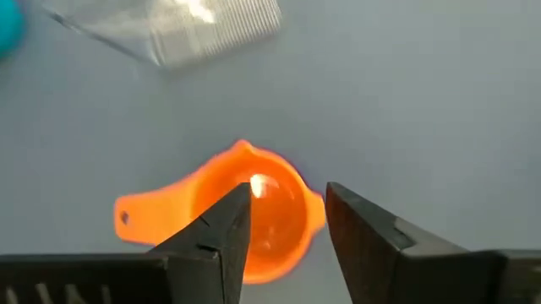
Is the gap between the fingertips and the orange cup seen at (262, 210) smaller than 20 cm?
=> yes
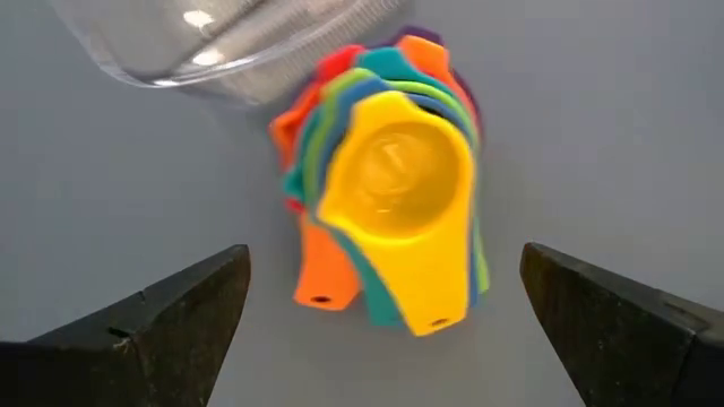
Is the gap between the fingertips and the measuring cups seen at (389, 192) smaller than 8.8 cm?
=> yes
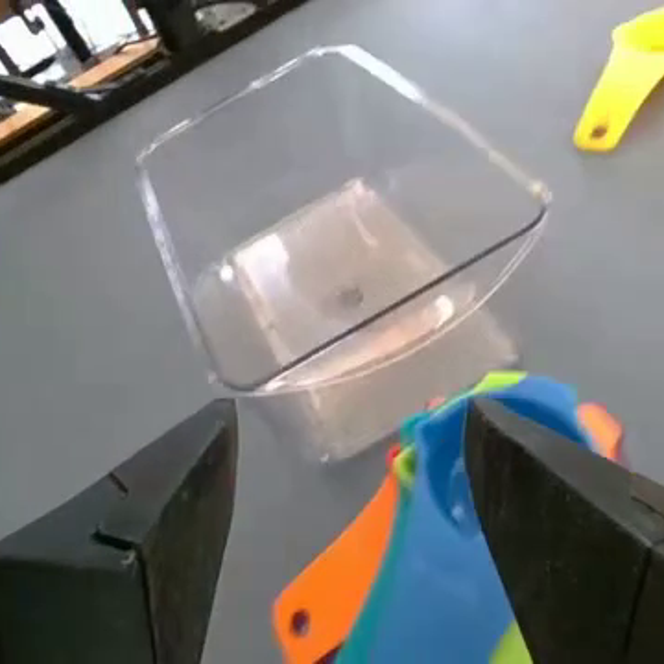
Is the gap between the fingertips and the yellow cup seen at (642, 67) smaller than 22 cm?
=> no
